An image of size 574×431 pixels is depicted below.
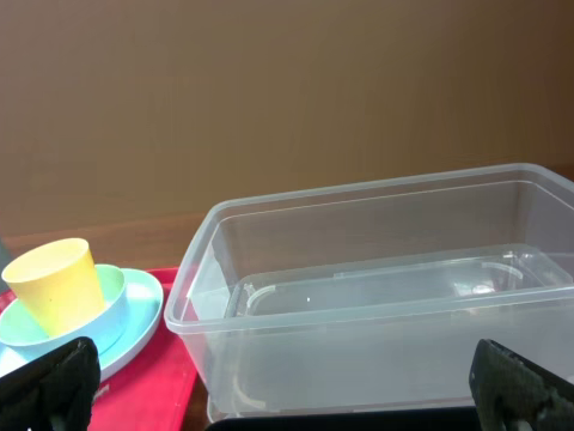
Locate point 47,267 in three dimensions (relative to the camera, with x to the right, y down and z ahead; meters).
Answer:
(-0.225, 0.049, 0.361)

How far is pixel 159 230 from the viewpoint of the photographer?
604 mm

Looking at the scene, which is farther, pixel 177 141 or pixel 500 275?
pixel 177 141

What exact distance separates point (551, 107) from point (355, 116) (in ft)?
0.914

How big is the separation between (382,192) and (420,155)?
0.821 feet

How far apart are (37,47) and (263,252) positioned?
445 mm

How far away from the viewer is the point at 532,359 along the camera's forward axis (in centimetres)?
23.8

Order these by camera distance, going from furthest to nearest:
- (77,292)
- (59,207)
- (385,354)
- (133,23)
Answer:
(59,207) > (133,23) > (77,292) > (385,354)

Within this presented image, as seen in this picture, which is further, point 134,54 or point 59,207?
point 59,207

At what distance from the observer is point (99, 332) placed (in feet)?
1.117

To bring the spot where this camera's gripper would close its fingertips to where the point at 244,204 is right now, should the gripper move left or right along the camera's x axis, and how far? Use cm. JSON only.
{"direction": "left", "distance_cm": 4.1}

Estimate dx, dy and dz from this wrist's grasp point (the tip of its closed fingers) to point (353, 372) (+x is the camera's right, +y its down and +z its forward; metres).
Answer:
(0.043, 0.066, 0.153)

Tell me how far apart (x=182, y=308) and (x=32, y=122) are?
0.498 meters

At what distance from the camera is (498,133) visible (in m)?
0.572

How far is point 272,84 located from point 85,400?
0.517m

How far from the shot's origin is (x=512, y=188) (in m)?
0.371

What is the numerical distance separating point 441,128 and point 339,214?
28.7 centimetres

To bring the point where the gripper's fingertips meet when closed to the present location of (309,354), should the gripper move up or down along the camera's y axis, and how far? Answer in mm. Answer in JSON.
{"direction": "down", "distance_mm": 52}

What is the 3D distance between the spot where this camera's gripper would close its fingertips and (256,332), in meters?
0.140

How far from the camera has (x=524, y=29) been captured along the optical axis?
506mm

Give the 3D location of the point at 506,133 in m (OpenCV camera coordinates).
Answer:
(0.324, -0.121, 0.571)

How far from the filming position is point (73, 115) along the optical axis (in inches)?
22.79

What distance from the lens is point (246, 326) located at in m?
0.227

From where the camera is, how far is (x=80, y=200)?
0.643 m

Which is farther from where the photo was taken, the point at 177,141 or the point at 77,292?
the point at 177,141

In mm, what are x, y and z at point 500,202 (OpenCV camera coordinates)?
(209, -12, 379)

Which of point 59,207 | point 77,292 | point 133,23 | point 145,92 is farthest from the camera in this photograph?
point 59,207
